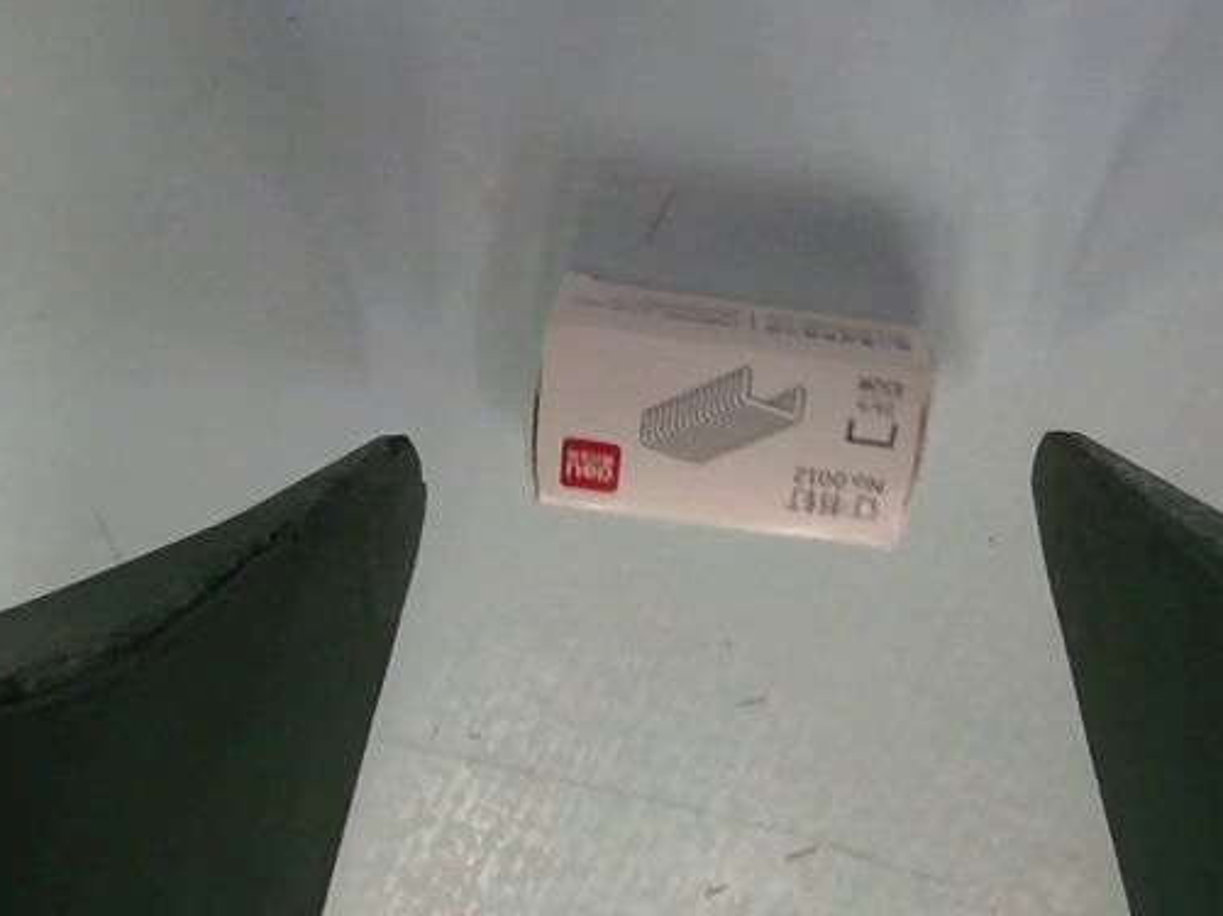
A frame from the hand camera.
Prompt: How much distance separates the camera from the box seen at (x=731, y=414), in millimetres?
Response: 151 millimetres

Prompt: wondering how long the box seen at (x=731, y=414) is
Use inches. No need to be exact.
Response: 2 inches

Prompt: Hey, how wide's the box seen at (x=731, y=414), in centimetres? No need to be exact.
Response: 3 centimetres

